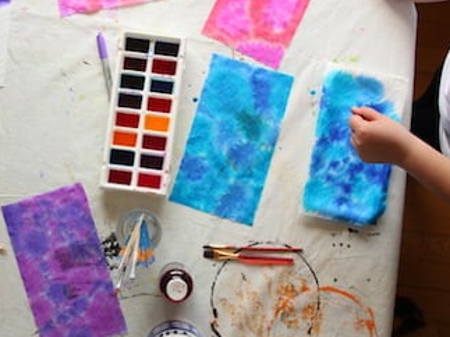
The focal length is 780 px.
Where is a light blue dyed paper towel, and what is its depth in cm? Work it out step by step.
Location: (231, 139)
Opposite edges: (211, 213), (254, 66)
Size in the image = sqrt((254 - 211)^2 + (213 - 66)^2) = 153 px
True size ≈ 26.1 cm
Depth = focal length * true size / size in the image = 780 * 26.1 / 153 = 133.1 cm
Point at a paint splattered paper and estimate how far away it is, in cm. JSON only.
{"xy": [64, 269], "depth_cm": 129.6}
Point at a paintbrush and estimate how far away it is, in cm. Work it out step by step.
Location: (254, 248)
Opposite edges: (204, 247), (303, 249)
Size in the image = sqrt((303 - 204)^2 + (249 - 247)^2) = 99 px
True size ≈ 16.6 cm
Depth = focal length * true size / size in the image = 780 * 16.6 / 99 = 130.8 cm
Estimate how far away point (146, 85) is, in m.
1.280
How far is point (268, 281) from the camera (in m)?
1.297
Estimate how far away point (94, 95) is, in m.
1.329
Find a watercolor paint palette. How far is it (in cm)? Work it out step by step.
Location: (142, 113)
Opposite edges: (133, 190), (153, 36)
Size in the image = sqrt((153 - 133)^2 + (190 - 36)^2) = 155 px
True size ≈ 25.7 cm
Depth = focal length * true size / size in the image = 780 * 25.7 / 155 = 129.3 cm
